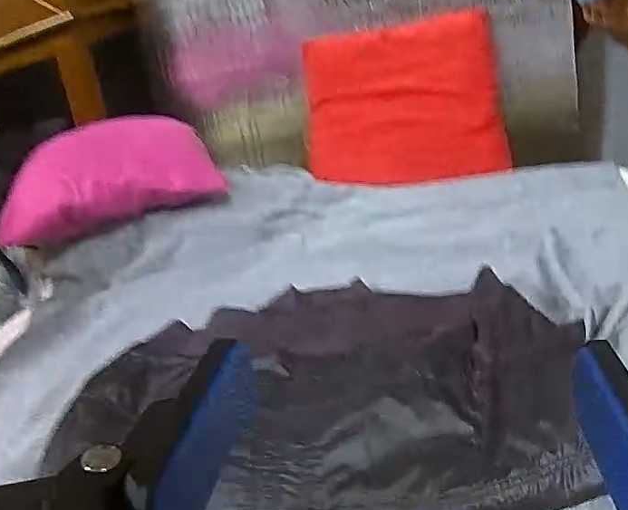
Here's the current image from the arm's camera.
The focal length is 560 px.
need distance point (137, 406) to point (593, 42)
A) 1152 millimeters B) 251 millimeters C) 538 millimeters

A) 1152 millimeters

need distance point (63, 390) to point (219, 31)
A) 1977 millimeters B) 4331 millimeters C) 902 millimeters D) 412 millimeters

C) 902 millimeters

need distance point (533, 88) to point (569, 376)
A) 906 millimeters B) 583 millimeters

A) 906 millimeters

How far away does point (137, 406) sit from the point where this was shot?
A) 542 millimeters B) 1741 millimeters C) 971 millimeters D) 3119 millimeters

A) 542 millimeters

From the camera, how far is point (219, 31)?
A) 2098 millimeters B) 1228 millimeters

B) 1228 millimeters

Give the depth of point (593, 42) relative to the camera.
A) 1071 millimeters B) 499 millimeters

A) 1071 millimeters

